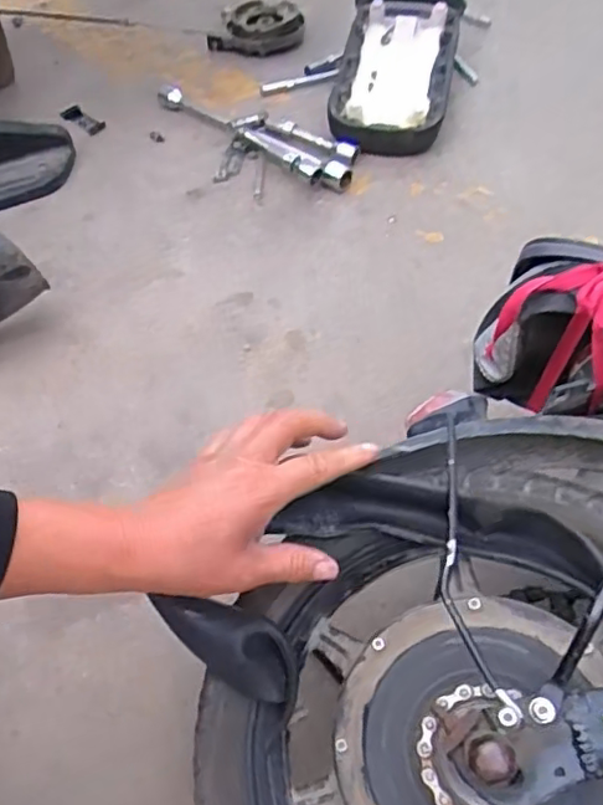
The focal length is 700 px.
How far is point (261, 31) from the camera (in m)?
1.109
